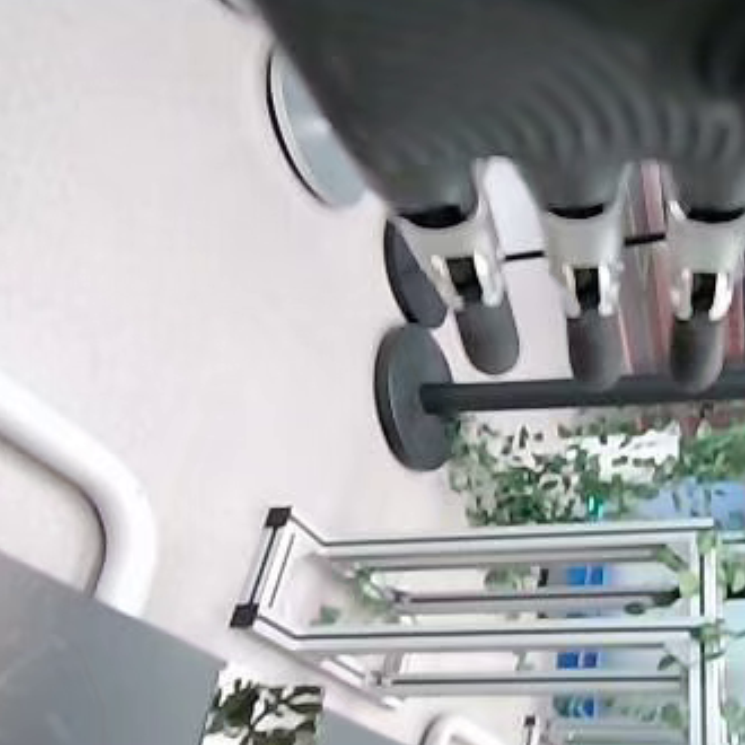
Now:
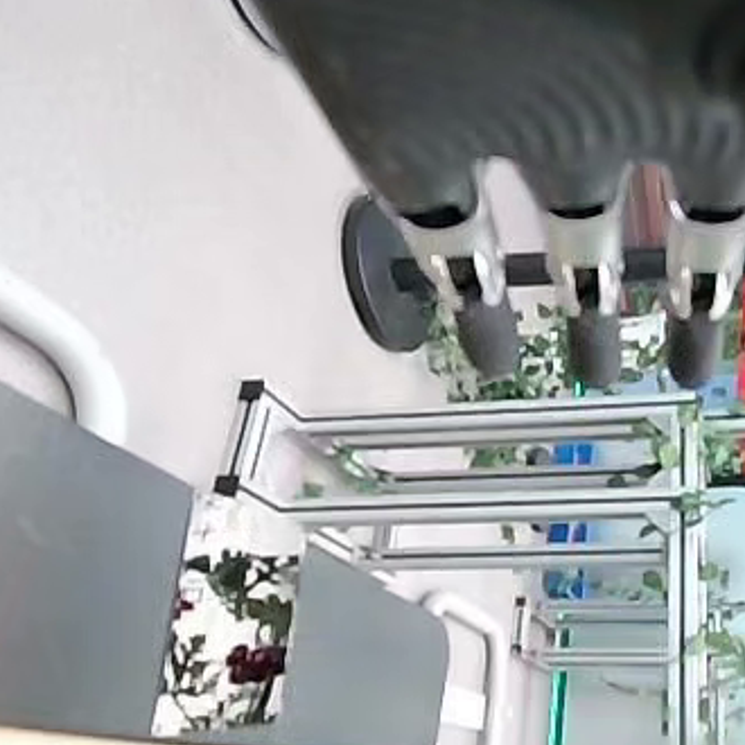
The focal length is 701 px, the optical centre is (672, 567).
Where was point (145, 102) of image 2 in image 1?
[203, 257]
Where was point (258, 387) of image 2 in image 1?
[285, 513]
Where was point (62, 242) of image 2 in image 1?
[110, 385]
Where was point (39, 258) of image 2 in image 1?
[86, 400]
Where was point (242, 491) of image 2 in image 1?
[260, 620]
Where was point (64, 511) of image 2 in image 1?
[87, 703]
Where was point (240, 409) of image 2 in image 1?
[265, 536]
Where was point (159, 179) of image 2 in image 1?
[209, 325]
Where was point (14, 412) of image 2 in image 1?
[49, 605]
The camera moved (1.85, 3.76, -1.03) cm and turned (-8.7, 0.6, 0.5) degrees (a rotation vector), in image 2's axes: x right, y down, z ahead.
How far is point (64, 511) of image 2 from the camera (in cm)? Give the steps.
Same point in image 1: (87, 703)
Lens distortion: small
Without the rotation = (87, 703) rotated by (8.7, -0.6, -0.5) degrees = (86, 601)
Shift in y = 601 - 511 = 90 px
Pixels from centre = 601 - 567 = 34 px
Depth = (focal length · move down - pixels from centre · move ahead) / shift = (701 · 3.76 - 34 · (-1.03)) / 90 = (2635.76 - (-35.02)) / 90 = 2670.78 / 90 = 29.7 cm
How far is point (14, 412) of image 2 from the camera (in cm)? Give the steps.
Same point in image 1: (49, 605)
Lens distortion: small
Without the rotation = (49, 605) rotated by (8.7, -0.6, -0.5) degrees = (34, 504)
Shift in y = 504 - 412 = 92 px
Pixels from centre = 504 - 567 = -63 px
Depth = (focal length · move down - pixels from centre · move ahead) / shift = (701 · 3.76 - (-63) · (-1.03)) / 92 = (2635.76 - 64.89) / 92 = 2570.87 / 92 = 27.9 cm
